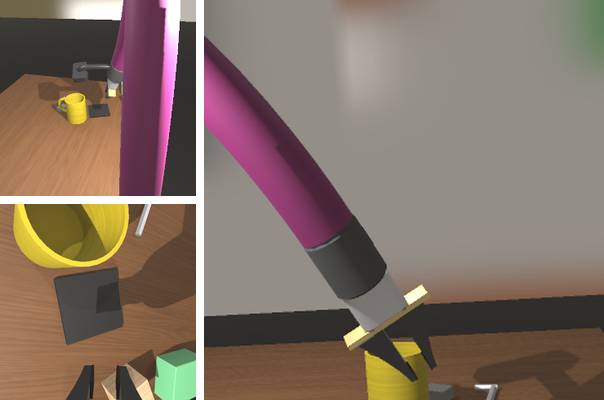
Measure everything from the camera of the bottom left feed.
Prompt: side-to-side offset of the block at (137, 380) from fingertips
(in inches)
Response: Best guess: 1.4 inches to the right.

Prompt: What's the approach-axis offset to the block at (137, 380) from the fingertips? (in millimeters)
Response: It's 62 millimeters.

